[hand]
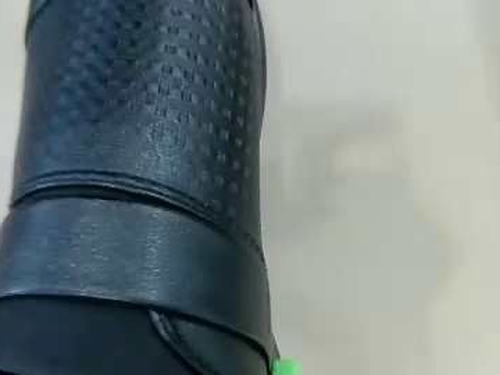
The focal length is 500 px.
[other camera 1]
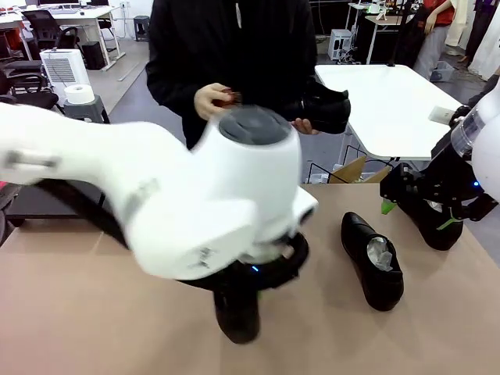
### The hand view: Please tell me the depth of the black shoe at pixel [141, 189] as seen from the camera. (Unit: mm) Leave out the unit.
101

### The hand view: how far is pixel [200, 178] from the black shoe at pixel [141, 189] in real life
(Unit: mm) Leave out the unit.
14

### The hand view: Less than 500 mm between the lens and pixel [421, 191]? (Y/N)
Y.

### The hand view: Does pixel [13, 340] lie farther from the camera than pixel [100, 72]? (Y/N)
N.

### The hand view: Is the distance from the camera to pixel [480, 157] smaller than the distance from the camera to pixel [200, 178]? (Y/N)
N.

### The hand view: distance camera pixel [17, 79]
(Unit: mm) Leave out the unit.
267

